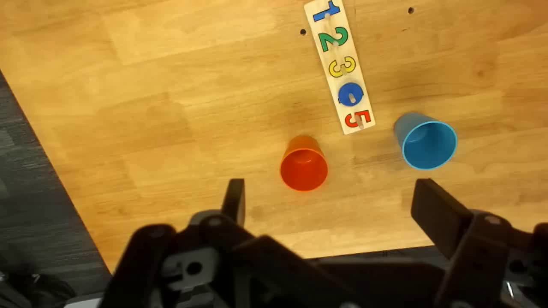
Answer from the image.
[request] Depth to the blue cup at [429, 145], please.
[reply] Roughly 51.0 cm.
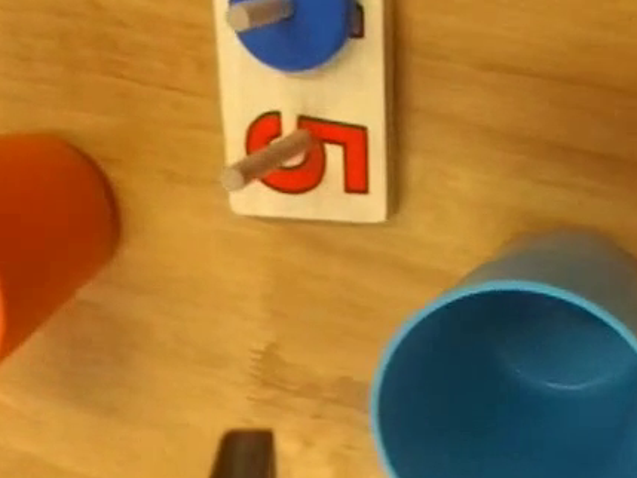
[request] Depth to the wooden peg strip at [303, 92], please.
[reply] Roughly 34.2 cm.
